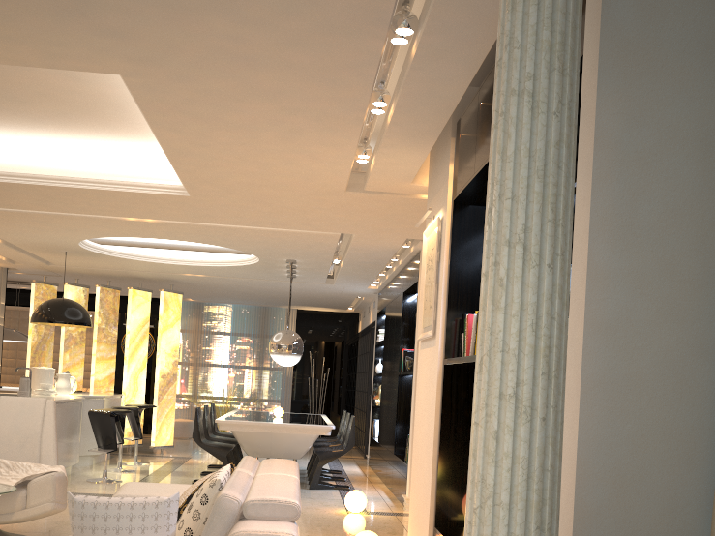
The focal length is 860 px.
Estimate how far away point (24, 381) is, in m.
9.16
